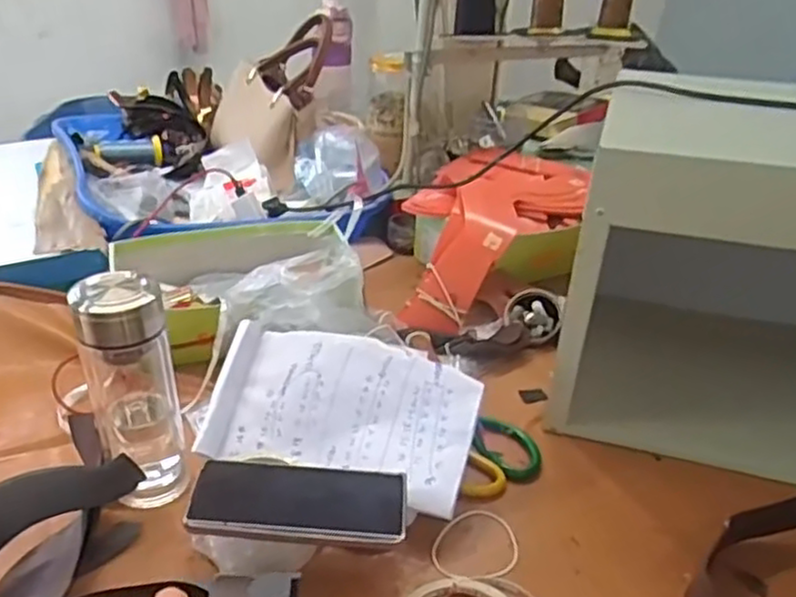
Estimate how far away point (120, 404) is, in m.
0.562
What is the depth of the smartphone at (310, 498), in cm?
54.3
